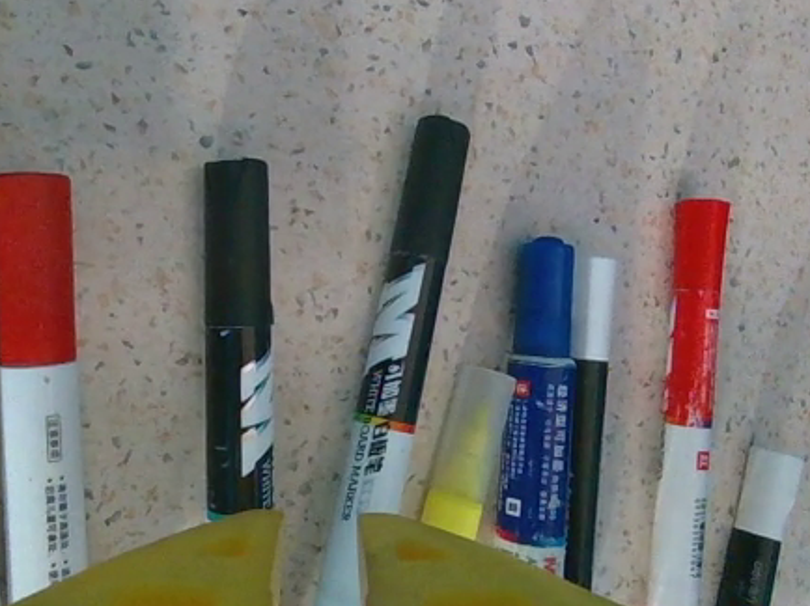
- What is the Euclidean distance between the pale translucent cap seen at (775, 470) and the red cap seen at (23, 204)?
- around 266 mm
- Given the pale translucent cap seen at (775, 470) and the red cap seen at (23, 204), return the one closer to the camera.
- the red cap
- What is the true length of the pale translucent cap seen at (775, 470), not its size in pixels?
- around 30 mm
